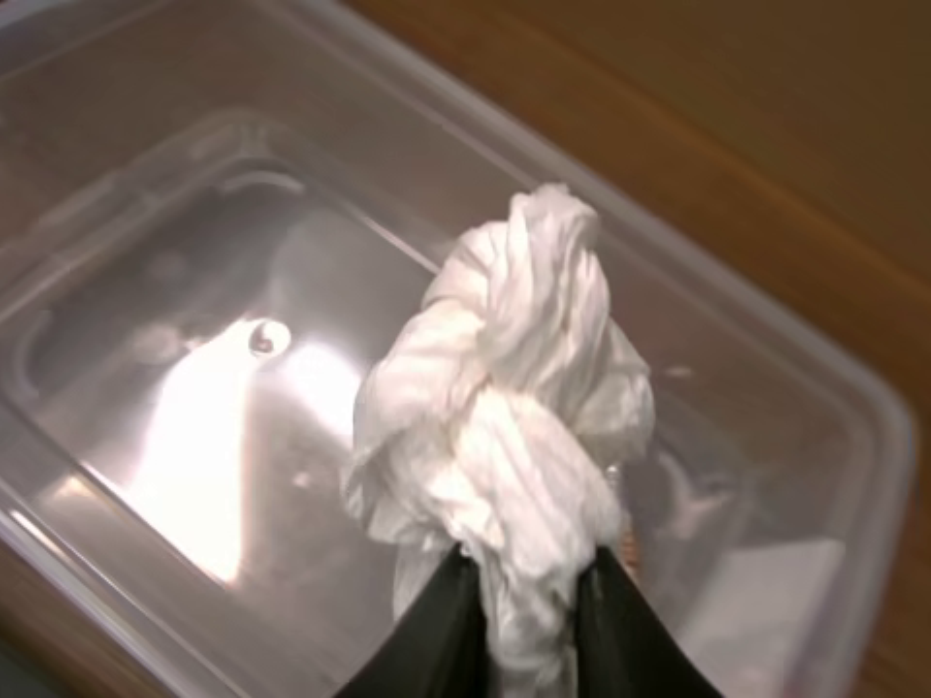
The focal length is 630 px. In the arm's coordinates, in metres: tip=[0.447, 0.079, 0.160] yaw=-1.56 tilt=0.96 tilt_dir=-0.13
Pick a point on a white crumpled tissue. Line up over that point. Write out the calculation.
White crumpled tissue: at (505, 437)
Where the gripper would land: (530, 573)
Offset right in the image: about -0.006 m
Offset up in the image: about 0.017 m
Image right, in the arm's axes = (cos(yaw), sin(yaw)) = (cos(-1.56), sin(-1.56)) = (0.011, -1.000)
Image up, in the arm's axes = (-sin(yaw), cos(yaw)) = (1.000, 0.011)
Move = offset right * image right + offset up * image up = -0.006 * (0.011, -1.000) + 0.017 * (1.000, 0.011) = (0.017, 0.006) m
New position = tip + move = (0.447, 0.079) + (0.017, 0.006) = (0.464, 0.085) m
Distance to move = sqrt(0.017^2 + 0.006^2) = 0.018 m
Lined up before moving (within 0.02 m)? 0.018 < 0.02, so yes
